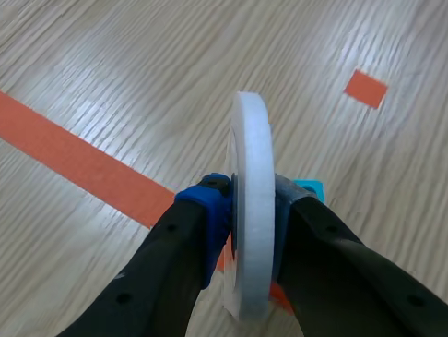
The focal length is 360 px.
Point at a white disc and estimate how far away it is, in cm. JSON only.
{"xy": [249, 267], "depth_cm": 10.8}
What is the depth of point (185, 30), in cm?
20.9
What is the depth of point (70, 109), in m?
0.185
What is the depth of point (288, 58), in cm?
20.4
